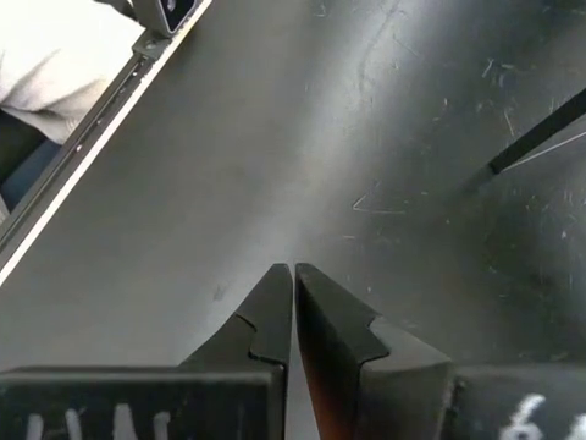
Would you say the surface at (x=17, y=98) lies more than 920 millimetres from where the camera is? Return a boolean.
false
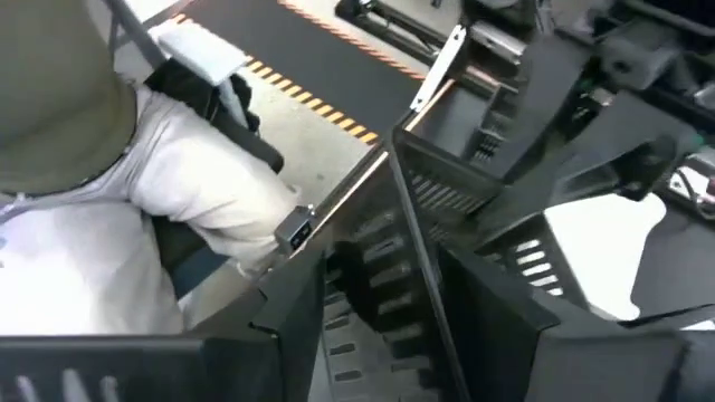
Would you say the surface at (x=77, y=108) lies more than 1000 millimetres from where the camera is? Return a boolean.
false
